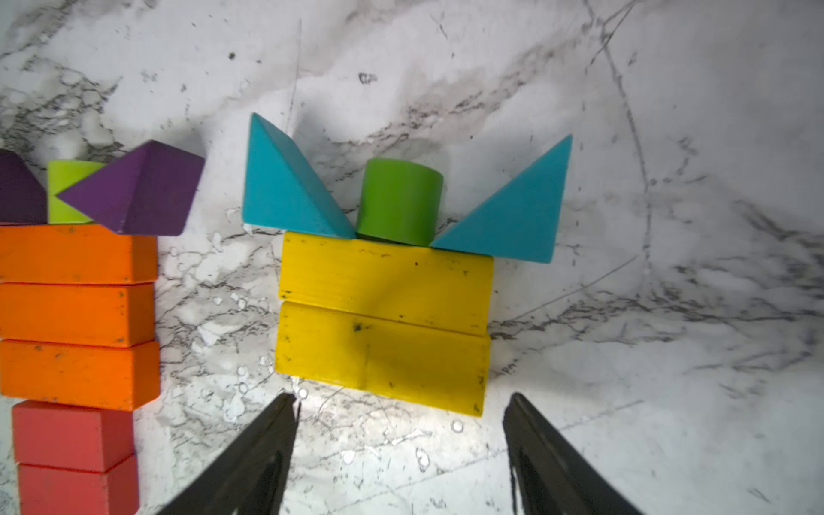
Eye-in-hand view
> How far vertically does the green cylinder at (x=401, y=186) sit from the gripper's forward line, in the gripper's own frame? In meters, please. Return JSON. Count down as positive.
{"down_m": -0.058}
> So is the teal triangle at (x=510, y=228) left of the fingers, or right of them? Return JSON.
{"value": "right"}
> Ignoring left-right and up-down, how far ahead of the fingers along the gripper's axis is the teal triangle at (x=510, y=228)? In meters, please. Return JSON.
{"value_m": 0.027}
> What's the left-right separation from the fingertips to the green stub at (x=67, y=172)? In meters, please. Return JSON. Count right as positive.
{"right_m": -0.171}
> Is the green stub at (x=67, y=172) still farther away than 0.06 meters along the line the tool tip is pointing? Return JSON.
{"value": true}
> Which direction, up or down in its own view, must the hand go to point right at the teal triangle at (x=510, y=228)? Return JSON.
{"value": "up"}
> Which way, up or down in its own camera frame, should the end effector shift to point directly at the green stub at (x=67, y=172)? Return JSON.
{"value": "up"}
